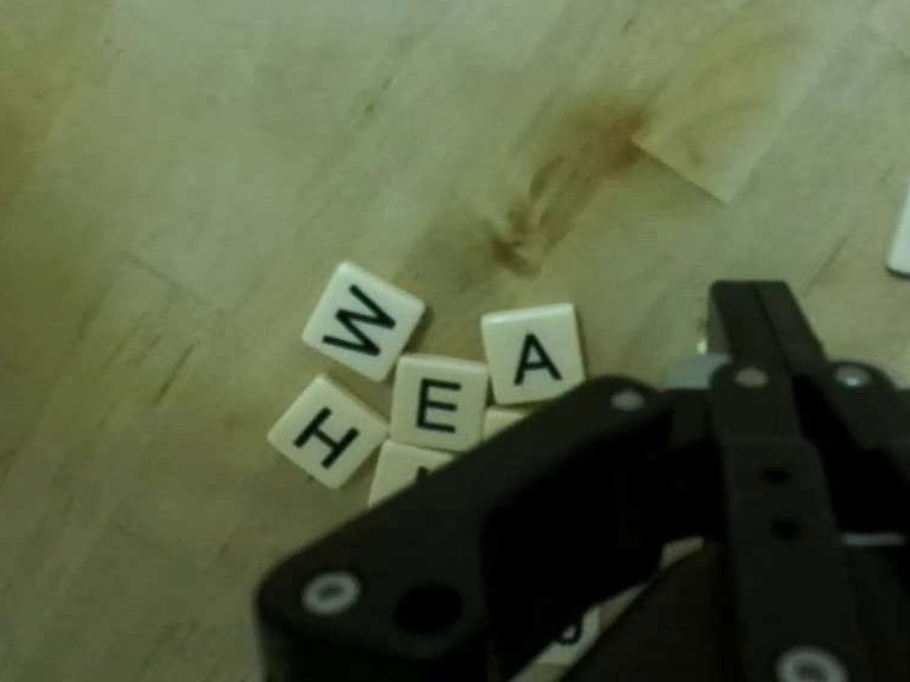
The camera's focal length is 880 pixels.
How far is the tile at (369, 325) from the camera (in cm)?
17.6
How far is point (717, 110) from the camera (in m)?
0.166
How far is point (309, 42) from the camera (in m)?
0.164
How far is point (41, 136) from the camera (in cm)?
16.9
